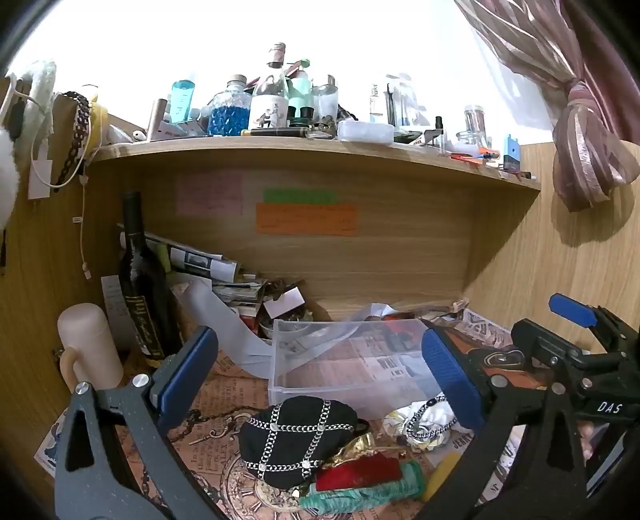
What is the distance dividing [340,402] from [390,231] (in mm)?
381

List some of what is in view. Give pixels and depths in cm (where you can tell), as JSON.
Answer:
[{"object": "dark wine bottle", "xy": [140, 280], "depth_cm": 25.2}, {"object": "braided band", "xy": [426, 420]}, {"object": "clear plastic bin", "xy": [352, 366]}, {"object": "cluttered shelf", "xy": [312, 154]}, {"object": "yellow sponge", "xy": [442, 474]}, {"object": "pale mug", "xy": [86, 344]}]

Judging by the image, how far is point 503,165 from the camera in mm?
366

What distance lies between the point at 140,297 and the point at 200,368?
245mm

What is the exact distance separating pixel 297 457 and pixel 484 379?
189mm

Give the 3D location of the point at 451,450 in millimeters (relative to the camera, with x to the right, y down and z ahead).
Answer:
(158, 231, 196)

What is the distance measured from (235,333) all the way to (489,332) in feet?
1.820

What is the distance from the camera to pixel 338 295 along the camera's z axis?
54.3 centimetres

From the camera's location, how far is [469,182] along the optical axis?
1.333 feet

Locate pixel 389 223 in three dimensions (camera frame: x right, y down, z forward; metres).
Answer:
(0.151, -0.076, 0.520)

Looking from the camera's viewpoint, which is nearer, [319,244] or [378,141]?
[378,141]

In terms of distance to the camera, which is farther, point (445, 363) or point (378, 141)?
point (378, 141)

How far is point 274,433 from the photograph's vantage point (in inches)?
7.54

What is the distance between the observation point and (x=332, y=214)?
0.499 meters

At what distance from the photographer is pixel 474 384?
63mm

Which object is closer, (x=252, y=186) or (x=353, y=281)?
(x=252, y=186)

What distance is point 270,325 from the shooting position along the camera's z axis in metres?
0.442

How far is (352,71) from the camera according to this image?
1.430 ft
